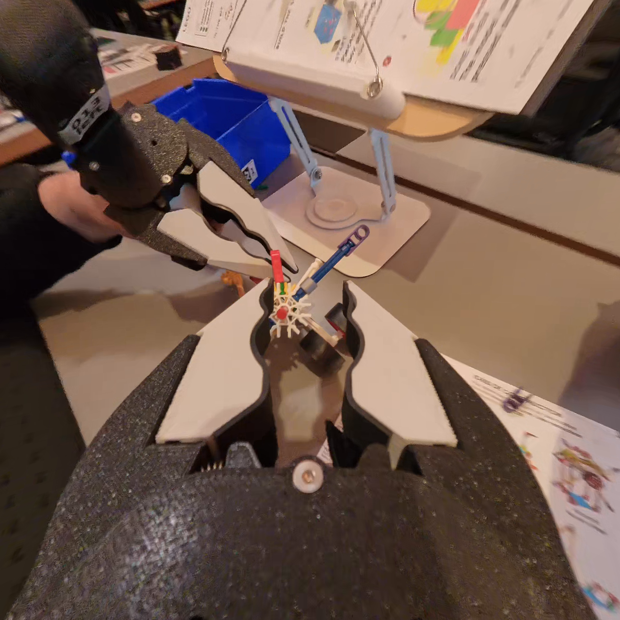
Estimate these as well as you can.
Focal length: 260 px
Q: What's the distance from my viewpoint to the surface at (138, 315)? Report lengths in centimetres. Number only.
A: 32.5
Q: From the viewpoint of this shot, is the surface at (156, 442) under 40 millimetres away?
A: no
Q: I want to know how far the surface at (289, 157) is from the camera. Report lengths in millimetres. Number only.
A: 490
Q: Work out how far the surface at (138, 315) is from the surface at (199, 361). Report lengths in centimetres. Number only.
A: 30.2
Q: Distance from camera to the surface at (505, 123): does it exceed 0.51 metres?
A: yes
